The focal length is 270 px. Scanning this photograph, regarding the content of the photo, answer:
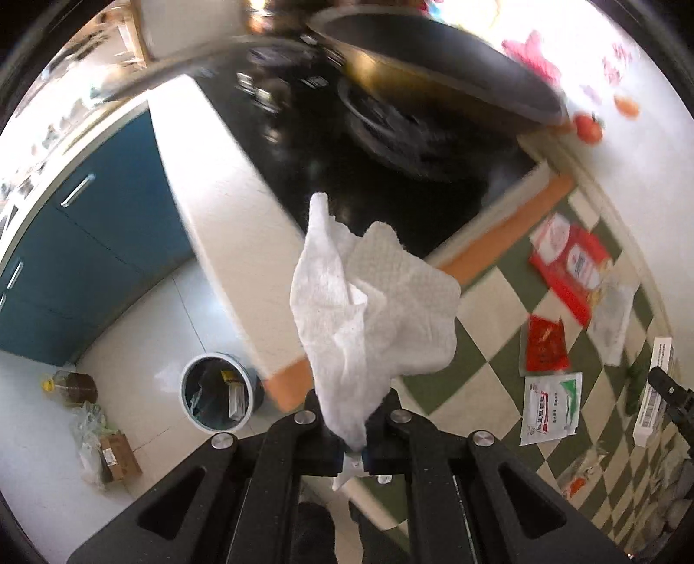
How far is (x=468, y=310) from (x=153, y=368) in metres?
1.203

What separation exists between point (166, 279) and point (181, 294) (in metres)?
0.129

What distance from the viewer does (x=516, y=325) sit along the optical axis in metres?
0.260

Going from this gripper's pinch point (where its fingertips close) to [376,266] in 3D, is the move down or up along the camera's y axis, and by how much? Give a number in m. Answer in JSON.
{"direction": "up", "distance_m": 0.044}

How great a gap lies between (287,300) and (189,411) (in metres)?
0.647

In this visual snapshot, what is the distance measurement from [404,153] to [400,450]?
0.296 m

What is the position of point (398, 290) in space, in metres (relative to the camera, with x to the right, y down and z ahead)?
(0.017, -0.001, 0.086)

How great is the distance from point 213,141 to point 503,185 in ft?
1.523

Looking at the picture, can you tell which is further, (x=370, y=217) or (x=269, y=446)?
(x=370, y=217)

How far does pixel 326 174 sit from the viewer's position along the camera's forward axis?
0.312 meters

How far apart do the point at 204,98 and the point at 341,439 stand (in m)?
0.645

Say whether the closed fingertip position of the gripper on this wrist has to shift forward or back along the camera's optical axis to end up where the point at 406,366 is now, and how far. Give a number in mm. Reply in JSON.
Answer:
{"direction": "back", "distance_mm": 48}

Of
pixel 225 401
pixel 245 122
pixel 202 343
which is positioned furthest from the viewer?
pixel 202 343

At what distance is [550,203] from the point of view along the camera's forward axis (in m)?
0.322

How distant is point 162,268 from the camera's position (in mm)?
917

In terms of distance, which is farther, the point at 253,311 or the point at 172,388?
the point at 172,388

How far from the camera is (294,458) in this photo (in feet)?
0.204

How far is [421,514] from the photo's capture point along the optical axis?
0.040 metres

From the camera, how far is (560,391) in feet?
0.770

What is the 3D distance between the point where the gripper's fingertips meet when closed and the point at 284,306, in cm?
14.4

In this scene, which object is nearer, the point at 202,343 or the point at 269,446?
the point at 269,446

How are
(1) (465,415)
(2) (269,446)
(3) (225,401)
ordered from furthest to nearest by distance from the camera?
(3) (225,401)
(1) (465,415)
(2) (269,446)

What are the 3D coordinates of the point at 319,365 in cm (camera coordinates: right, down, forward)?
(-0.8, 2.2, 7.8)

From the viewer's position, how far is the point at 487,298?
0.268m

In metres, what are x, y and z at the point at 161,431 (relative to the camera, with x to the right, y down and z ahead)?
(-0.794, 0.584, 0.806)

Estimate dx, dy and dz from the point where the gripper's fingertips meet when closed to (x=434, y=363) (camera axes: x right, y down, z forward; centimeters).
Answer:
(3.1, -1.1, -4.5)

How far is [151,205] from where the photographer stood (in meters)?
0.645
